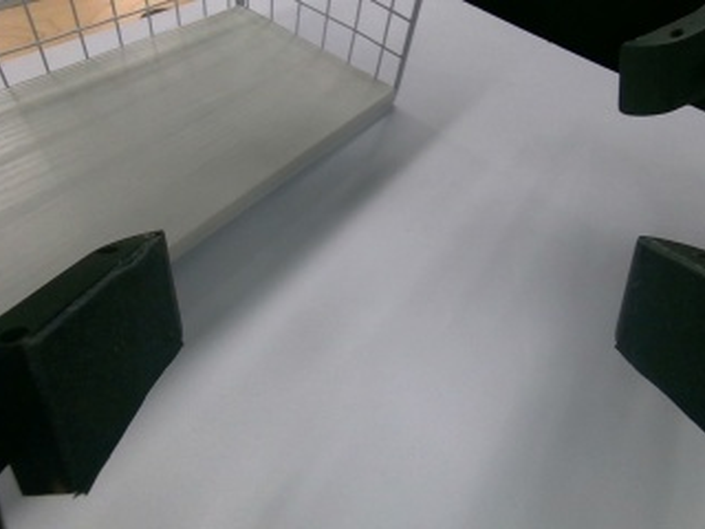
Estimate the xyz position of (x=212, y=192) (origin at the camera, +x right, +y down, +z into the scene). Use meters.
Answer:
(-0.074, -0.038, 0.257)

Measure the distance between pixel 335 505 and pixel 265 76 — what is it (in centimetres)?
27.2

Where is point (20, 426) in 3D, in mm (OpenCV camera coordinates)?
(-40, 20, 58)

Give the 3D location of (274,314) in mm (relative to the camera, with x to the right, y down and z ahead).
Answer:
(-38, 24, 233)

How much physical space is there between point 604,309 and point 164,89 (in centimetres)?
29.8

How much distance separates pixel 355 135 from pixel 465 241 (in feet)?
0.359

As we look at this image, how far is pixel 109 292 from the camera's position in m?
0.067

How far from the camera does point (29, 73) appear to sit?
1.006 feet

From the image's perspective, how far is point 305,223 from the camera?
0.895 ft

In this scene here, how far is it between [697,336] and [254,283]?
0.649 feet

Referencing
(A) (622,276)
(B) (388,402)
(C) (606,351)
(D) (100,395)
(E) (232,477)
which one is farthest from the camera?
(A) (622,276)

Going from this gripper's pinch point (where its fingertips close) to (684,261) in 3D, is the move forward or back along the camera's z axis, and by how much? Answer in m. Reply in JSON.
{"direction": "back", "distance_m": 0.034}

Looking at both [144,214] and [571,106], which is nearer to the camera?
[144,214]

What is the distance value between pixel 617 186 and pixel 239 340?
0.952 feet

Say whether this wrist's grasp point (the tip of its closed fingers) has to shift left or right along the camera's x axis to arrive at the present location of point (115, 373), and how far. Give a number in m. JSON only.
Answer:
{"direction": "left", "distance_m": 0.047}

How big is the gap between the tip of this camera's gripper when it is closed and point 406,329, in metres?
0.133

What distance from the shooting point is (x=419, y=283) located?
26.0 centimetres

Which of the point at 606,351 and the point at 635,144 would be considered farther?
the point at 635,144

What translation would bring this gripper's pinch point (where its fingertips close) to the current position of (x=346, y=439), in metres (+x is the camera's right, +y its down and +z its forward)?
(-0.015, 0.072, 0.090)

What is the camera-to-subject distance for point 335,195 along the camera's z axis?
291 millimetres

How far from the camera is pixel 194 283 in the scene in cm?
23.7

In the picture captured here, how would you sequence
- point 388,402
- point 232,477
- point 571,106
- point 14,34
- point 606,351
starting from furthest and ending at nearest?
point 571,106
point 14,34
point 606,351
point 388,402
point 232,477

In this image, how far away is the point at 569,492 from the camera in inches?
7.94

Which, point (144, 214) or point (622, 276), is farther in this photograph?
point (622, 276)

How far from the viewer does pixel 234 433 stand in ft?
0.643

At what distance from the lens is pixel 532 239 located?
295 millimetres

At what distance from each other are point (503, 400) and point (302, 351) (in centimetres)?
9.7
